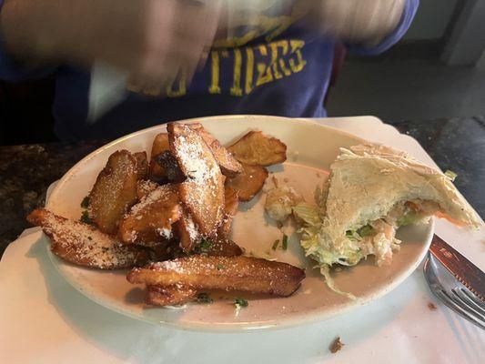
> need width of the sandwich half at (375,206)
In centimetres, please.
10.9 cm
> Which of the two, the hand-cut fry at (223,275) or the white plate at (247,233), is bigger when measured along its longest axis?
the white plate
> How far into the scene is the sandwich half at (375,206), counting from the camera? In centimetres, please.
52.4 cm
